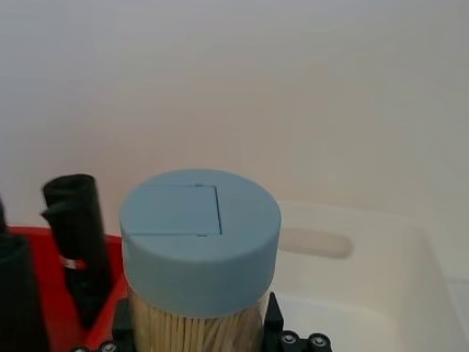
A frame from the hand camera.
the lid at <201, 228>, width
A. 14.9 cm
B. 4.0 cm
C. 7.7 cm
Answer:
B
